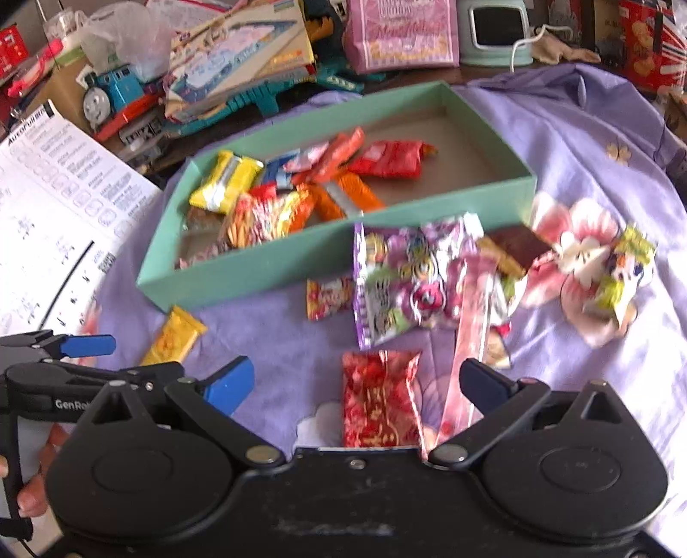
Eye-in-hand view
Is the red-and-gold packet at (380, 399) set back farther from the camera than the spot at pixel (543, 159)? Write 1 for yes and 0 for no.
0
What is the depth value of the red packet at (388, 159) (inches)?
13.0 in, roughly.
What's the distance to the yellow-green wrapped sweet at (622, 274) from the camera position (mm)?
About 186 mm.
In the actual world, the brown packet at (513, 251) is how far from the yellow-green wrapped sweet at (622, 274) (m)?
Approximately 0.099 m.
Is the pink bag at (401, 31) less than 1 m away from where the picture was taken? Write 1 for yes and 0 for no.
1
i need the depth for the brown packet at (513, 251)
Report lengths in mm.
Roughly 220 mm from the viewpoint.
